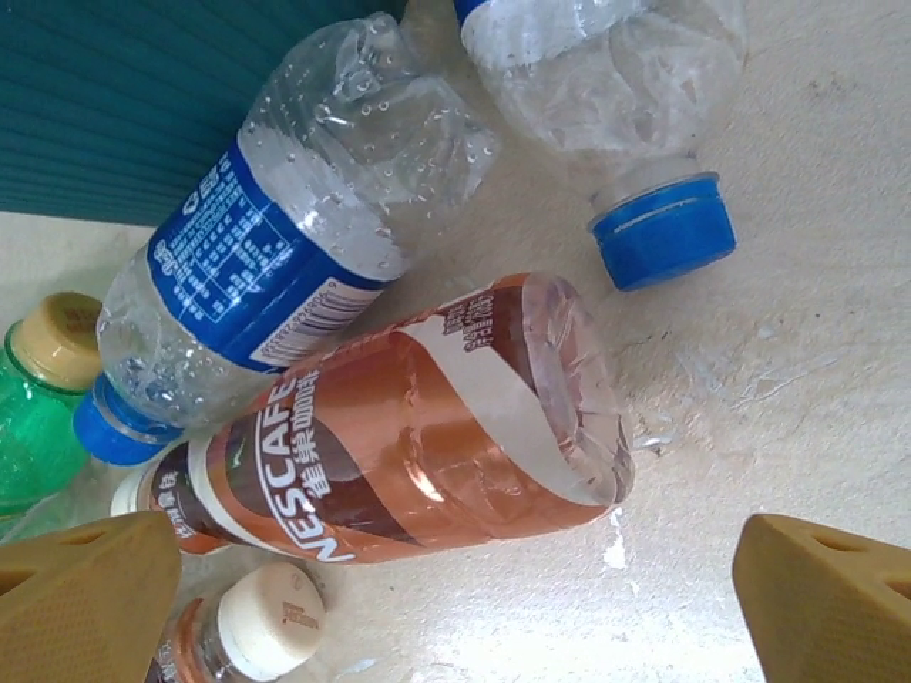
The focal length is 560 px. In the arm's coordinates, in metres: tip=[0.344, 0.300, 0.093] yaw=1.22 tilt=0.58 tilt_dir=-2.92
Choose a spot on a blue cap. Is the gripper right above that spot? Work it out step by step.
Blue cap: at (675, 228)
Going straight down, the gripper lands at: (487, 510)
Offset right in the picture ≈ 0.036 m
Offset up in the picture ≈ 0.060 m
Picture right, in the arm's axes = (cos(yaw), sin(yaw)) = (cos(1.22), sin(1.22)) = (0.344, 0.939)
Picture up, in the arm's axes = (-sin(yaw), cos(yaw)) = (-0.939, 0.344)
Move = offset right × picture right + offset up × picture up = 0.036 × (0.344, 0.939) + 0.060 × (-0.939, 0.344) = (-0.044, 0.054) m
Target = tip + move = (0.344, 0.300) + (-0.044, 0.054) = (0.300, 0.354) m
Distance to move = √((-0.044)² + 0.054²) = 0.070 m
Lined up (within 0.02 m)? 0.070 ≥ 0.02, so no
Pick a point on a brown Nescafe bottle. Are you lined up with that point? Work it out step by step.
Brown Nescafe bottle: at (463, 426)
Going straight down, the gripper lands at: (487, 510)
Offset right in the picture ≈ -0.003 m
Offset up in the picture ≈ 0.018 m
Picture right, in the arm's axes = (cos(yaw), sin(yaw)) = (cos(1.22), sin(1.22)) = (0.344, 0.939)
Picture up, in the arm's axes = (-sin(yaw), cos(yaw)) = (-0.939, 0.344)
Move = offset right × picture right + offset up × picture up = -0.003 × (0.344, 0.939) + 0.018 × (-0.939, 0.344) = (-0.018, 0.003) m
Target = tip + move = (0.344, 0.300) + (-0.018, 0.003) = (0.326, 0.303) m
Distance to move = √((-0.018)² + 0.003²) = 0.018 m
Lined up (within 0.02 m)? 0.018 < 0.02, so yes
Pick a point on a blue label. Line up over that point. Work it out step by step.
Blue label: at (245, 281)
Going straight down, the gripper lands at: (487, 510)
Offset right in the picture ≈ -0.062 m
Offset up in the picture ≈ 0.049 m
Picture right, in the arm's axes = (cos(yaw), sin(yaw)) = (cos(1.22), sin(1.22)) = (0.344, 0.939)
Picture up, in the arm's axes = (-sin(yaw), cos(yaw)) = (-0.939, 0.344)
Move = offset right × picture right + offset up × picture up = -0.062 × (0.344, 0.939) + 0.049 × (-0.939, 0.344) = (-0.067, -0.041) m
Target = tip + move = (0.344, 0.300) + (-0.067, -0.041) = (0.277, 0.259) m
Distance to move = √((-0.067)² + (-0.041)²) = 0.079 m
Lined up before the move (within 0.02 m)? 0.079 ≥ 0.02, so no
